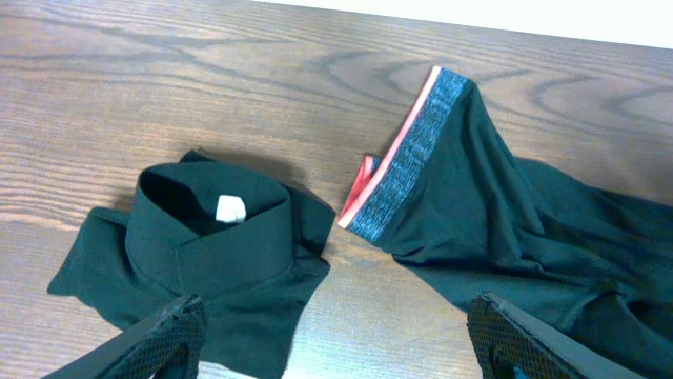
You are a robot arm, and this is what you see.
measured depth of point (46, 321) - 36.2 cm
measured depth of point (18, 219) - 39.1 cm
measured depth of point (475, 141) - 41.3 cm
